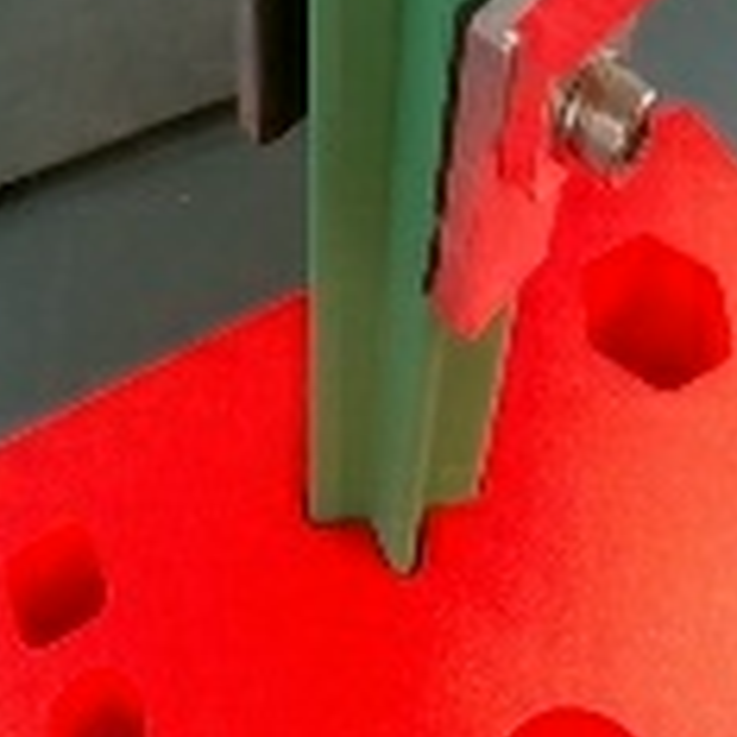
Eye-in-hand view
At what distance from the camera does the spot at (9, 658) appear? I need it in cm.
Depth: 18.5 cm.
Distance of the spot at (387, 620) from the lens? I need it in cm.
Maybe 18.9 cm.
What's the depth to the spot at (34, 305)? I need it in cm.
Approximately 29.1 cm.
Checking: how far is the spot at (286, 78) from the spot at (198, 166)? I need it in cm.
Looks like 17.9 cm.
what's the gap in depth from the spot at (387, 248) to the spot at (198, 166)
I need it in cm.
Just about 16.5 cm.
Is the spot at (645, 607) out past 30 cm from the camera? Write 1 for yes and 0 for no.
0
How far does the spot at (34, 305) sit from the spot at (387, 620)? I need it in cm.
approx 15.4 cm
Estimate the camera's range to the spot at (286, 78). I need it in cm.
The depth is 14.8 cm.
